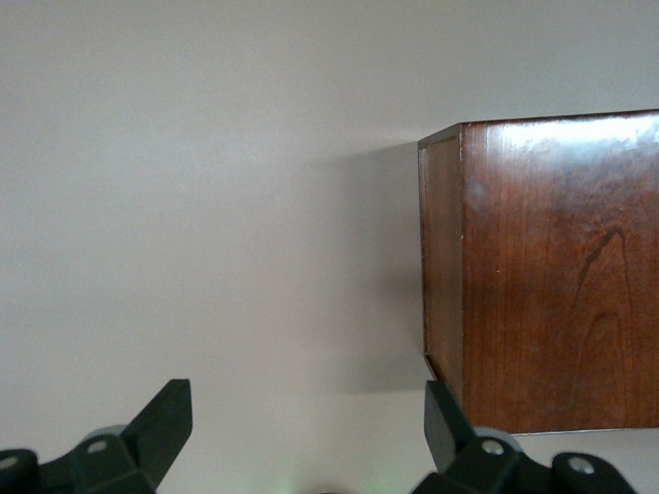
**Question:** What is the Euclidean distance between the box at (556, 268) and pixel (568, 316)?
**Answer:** 5.6 centimetres

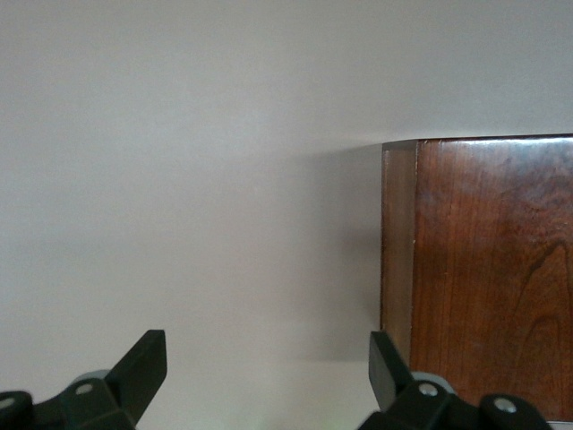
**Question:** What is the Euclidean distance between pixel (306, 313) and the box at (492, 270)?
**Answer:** 34.4 centimetres

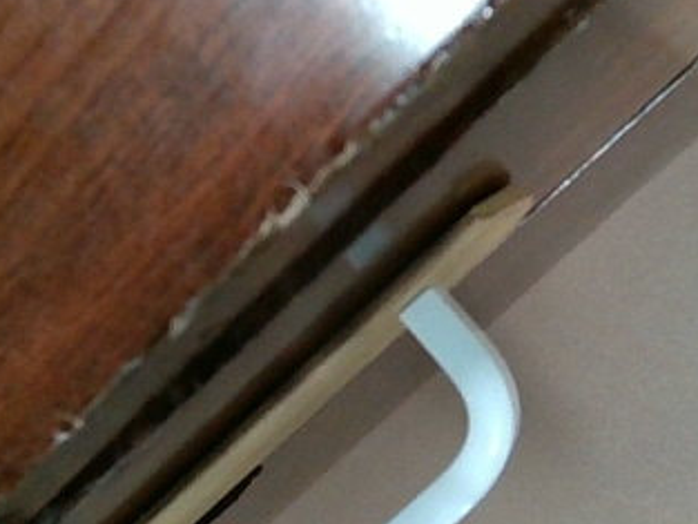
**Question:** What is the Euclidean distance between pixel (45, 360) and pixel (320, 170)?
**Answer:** 3.5 centimetres

